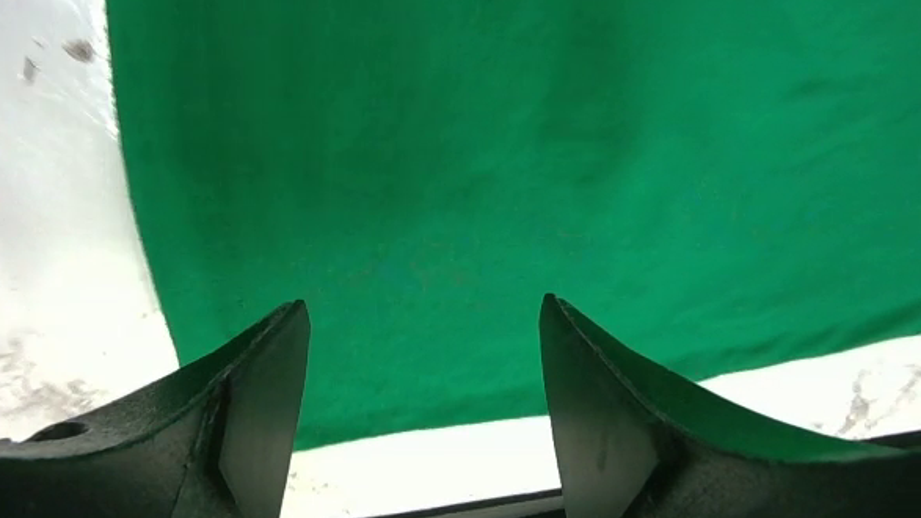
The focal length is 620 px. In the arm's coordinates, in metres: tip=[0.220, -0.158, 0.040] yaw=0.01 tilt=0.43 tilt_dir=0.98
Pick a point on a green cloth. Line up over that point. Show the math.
Green cloth: at (430, 94)
Going straight down, the gripper lands at: (394, 252)
Offset right in the image: about 0.009 m
Offset up in the image: about 0.046 m
Image right, in the arm's axes = (cos(yaw), sin(yaw)) = (cos(0.01), sin(0.01)) = (1.000, 0.010)
Image up, in the arm's axes = (-sin(yaw), cos(yaw)) = (-0.010, 1.000)
Move = offset right * image right + offset up * image up = 0.009 * (1.000, 0.010) + 0.046 * (-0.010, 1.000) = (0.009, 0.046) m
Target = tip + move = (0.220, -0.158) + (0.009, 0.046) = (0.229, -0.112) m
Distance to move = sqrt(0.009^2 + 0.046^2) = 0.047 m
Already lined up (within 0.02 m)? 0.047 >= 0.02, so no
